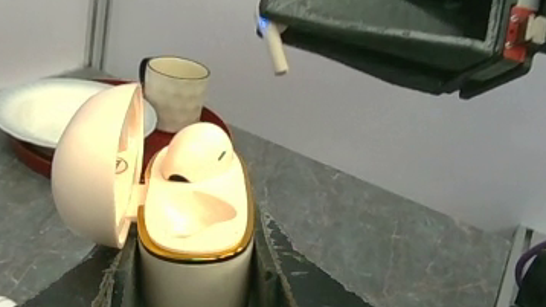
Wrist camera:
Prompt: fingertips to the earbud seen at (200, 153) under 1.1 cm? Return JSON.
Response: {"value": false}

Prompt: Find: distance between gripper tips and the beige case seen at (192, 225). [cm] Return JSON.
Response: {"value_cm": 3.4}

